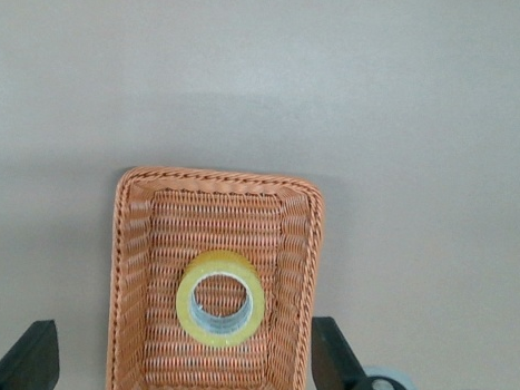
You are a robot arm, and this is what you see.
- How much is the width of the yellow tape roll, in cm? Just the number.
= 10.8
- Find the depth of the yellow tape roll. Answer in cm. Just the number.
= 54.2
